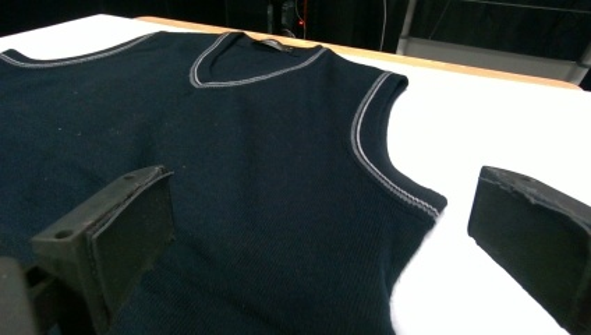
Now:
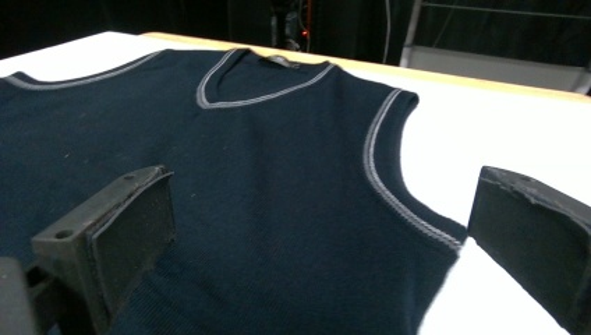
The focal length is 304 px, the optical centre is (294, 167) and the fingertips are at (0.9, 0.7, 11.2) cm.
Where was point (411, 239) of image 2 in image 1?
[391, 205]
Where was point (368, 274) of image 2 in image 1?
[348, 234]
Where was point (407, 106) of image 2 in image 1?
[396, 88]
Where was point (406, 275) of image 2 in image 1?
[384, 236]
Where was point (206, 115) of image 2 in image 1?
[199, 94]
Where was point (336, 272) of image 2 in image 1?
[319, 235]
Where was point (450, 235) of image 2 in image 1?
[429, 203]
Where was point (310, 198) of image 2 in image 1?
[297, 170]
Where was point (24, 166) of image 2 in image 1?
[17, 138]
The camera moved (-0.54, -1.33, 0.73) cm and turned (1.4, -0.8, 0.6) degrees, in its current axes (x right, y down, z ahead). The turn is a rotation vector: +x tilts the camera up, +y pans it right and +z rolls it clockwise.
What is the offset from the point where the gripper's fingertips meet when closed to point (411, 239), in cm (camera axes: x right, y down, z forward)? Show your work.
Match in image 1: (391, 205)
Lens distortion: small
With the camera's turn undone = (391, 205) rotated by (-1.4, 0.8, -0.6) degrees = (396, 212)
Parallax in y = 212 − 239 = -27 px
Pixels from centre = 212 − 167 = 45 px
Depth = (focal length × move down − pixels from centre × move ahead) ÷ parallax = (304 × (-1.33) − 45 × 0.73) ÷ (-27) = (-404.32 − 32.85) ÷ (-27) = -437.17 ÷ (-27) = 16.2 cm
Right of the camera = (x − centre x) × depth ÷ focal length = (411 − 294) × 16.2 ÷ 304 = 6.2 cm
Down from the camera = (y − centre y) × depth ÷ focal length = (239 − 167) × 16.2 ÷ 304 = 3.8 cm
Offset = (right, down, depth) − fingertips = (6.2, 3.8, 16.2) − (0.9, 0.7, 11.2) = (5.3, 3.1, 5.0) cm
Between the fingers? no
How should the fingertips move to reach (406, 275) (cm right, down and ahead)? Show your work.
Match in image 1: (384, 236)
Lens distortion: small
With the camera's turn undone = (384, 236) rotated by (-1.4, 0.8, -0.6) degrees = (390, 243)
Parallax in y = 243 − 275 = -32 px
Pixels from centre = 243 − 167 = 76 px
Depth = (focal length × move down − pixels from centre × move ahead) ÷ parallax = (304 × (-1.33) − 76 × 0.73) ÷ (-32) = (-404.32 − 55.48) ÷ (-32) = -459.8 ÷ (-32) = 14.4 cm
Right of the camera = (x − centre x) × depth ÷ focal length = (406 − 294) × 14.4 ÷ 304 = 5.3 cm
Down from the camera = (y − centre y) × depth ÷ focal length = (275 − 167) × 14.4 ÷ 304 = 5.1 cm
Offset = (right, down, depth) − fingertips = (5.3, 5.1, 14.4) − (0.9, 0.7, 11.2) = (4.4, 4.4, 3.2) cm
Between the fingers? no
